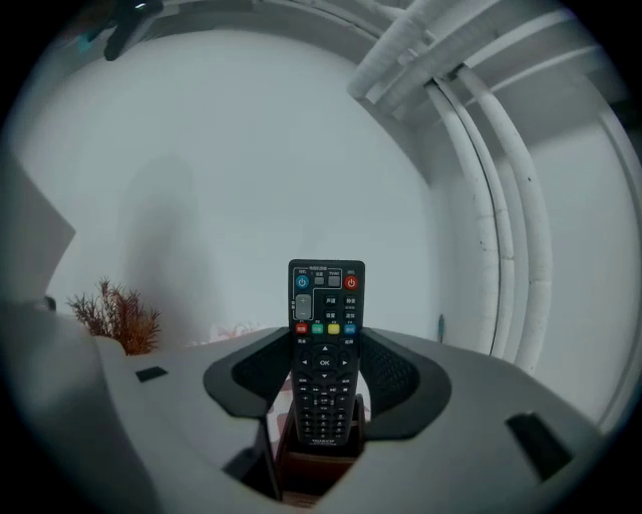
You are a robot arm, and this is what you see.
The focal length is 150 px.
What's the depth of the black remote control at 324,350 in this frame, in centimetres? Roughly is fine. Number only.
9
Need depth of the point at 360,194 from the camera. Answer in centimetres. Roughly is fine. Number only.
54
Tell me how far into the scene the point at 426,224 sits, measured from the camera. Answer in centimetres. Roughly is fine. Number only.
72
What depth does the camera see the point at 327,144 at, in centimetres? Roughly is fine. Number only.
50
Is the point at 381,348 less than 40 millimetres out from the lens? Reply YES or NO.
NO
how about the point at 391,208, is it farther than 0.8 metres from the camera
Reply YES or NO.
NO
